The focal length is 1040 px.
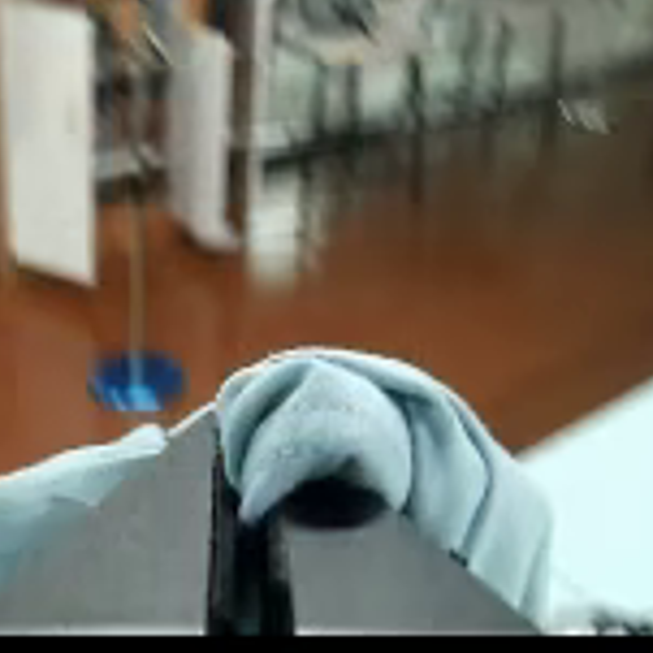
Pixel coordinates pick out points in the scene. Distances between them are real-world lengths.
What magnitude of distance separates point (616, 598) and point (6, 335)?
1.667 meters

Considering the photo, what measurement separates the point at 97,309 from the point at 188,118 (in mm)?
540

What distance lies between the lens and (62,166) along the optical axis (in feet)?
7.412

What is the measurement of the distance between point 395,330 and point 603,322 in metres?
0.547

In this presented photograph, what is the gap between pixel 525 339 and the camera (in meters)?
2.551

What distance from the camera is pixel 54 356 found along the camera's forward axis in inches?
88.18

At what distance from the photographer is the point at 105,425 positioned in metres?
2.051

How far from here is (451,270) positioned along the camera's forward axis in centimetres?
283.5

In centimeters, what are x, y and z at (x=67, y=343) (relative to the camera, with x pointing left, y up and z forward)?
(57.7, -3.9, 228.9)

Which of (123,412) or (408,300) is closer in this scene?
(123,412)

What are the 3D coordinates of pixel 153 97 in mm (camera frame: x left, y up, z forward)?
(428, 569, 2540)

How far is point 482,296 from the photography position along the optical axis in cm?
272.5

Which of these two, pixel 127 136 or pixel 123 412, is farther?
pixel 127 136

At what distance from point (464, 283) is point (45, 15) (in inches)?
50.58

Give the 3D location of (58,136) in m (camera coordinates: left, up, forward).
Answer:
(0.582, 0.414, 2.216)

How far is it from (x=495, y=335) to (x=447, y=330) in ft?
0.380

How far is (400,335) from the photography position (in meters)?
2.518

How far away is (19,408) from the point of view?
207.1 cm

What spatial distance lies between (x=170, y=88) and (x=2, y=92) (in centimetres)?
48.2

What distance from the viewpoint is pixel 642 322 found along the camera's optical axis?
2.688 metres

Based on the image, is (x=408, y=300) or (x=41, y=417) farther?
(x=408, y=300)
